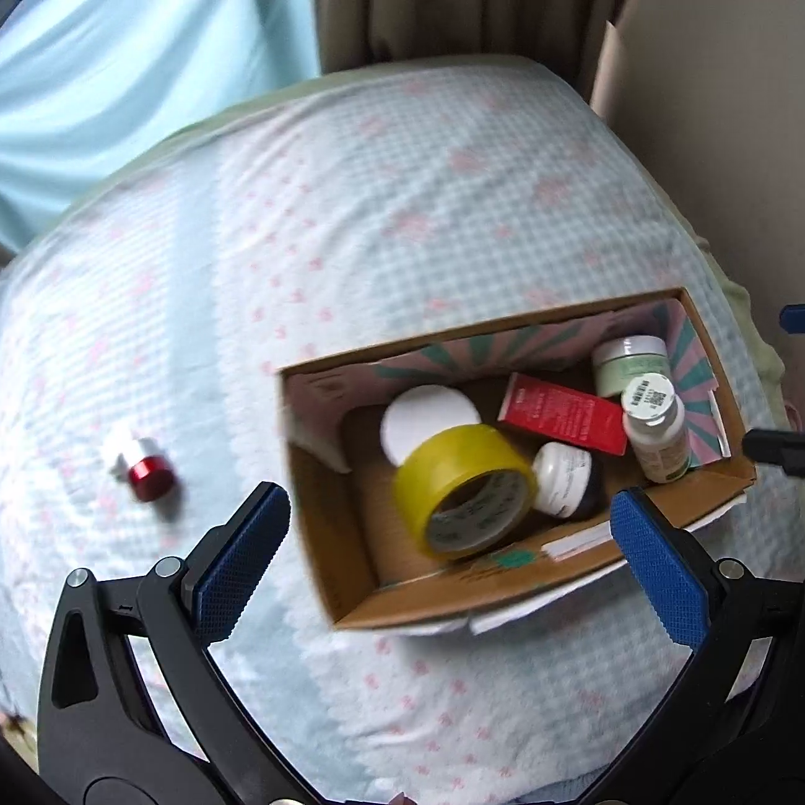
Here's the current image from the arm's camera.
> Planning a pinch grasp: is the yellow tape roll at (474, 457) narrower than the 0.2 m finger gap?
yep
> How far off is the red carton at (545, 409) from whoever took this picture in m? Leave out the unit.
0.294
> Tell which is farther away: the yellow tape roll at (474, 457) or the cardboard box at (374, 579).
cardboard box
